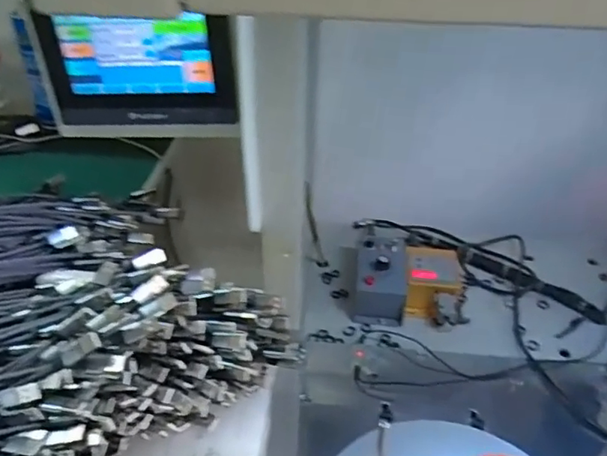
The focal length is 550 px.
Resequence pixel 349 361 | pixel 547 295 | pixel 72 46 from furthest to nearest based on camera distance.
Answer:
pixel 547 295 → pixel 349 361 → pixel 72 46

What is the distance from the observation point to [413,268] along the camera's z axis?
2.587 ft

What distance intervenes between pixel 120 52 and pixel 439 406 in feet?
1.763

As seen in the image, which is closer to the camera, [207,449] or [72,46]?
[207,449]

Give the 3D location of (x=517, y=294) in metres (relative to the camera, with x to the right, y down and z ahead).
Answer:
(0.317, 0.098, 0.812)

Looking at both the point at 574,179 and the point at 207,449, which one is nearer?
the point at 207,449

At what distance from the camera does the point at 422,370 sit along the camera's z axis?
685 millimetres

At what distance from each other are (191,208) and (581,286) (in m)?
0.655

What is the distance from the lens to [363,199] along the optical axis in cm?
100.1

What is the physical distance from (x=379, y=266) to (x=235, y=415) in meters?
0.376

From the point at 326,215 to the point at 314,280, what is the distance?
7.71 inches

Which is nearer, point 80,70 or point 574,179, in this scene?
point 80,70

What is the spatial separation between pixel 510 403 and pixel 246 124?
0.447 m

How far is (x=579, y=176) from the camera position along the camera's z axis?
86.7 centimetres

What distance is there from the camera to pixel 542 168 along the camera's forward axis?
0.896 m

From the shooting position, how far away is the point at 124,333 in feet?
1.390

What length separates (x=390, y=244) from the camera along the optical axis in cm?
82.1

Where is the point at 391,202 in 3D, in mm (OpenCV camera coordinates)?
(161, -47, 1002)

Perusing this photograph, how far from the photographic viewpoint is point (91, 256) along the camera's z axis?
0.569m

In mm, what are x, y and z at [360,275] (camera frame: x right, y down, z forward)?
(82, 69, 794)

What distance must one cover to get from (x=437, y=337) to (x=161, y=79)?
1.569ft

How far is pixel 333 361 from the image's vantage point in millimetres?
720

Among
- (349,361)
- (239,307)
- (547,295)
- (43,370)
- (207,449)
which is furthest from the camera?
(547,295)
